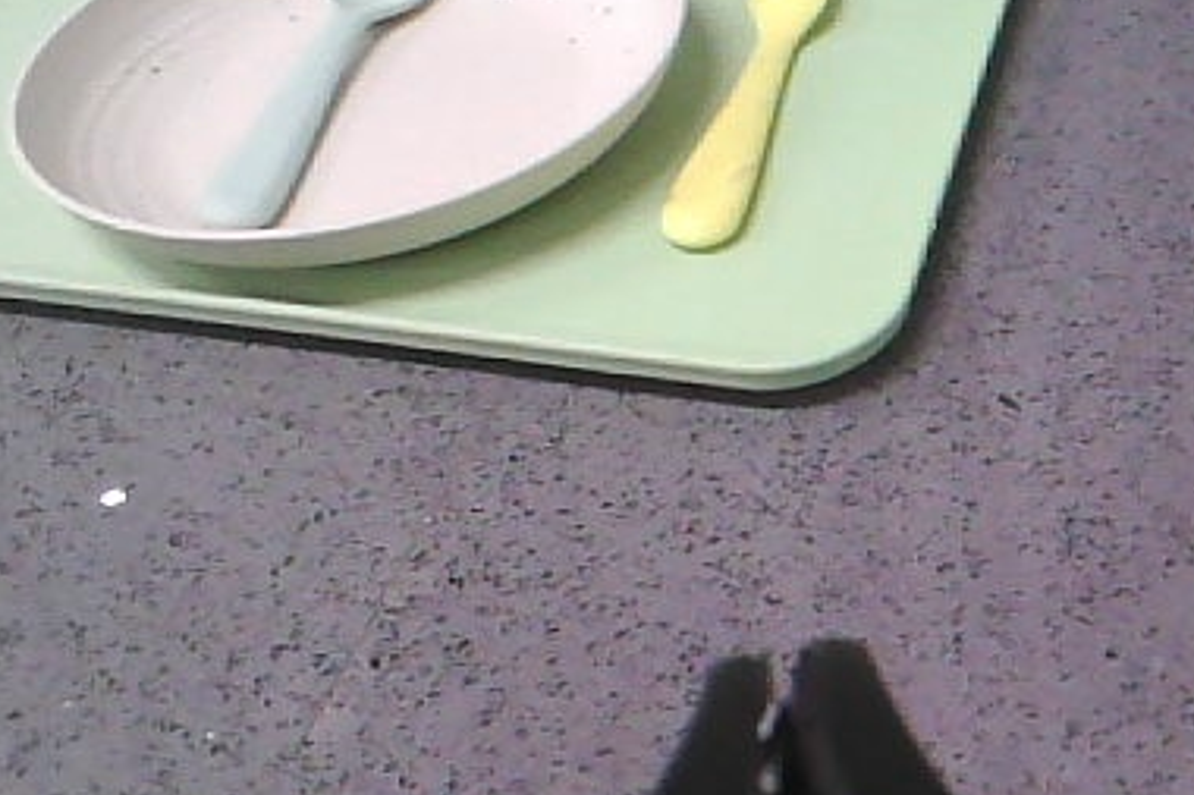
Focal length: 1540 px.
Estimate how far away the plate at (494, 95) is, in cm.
42.9
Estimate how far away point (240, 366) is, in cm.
39.6
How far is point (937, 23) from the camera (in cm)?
48.7
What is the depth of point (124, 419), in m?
0.386
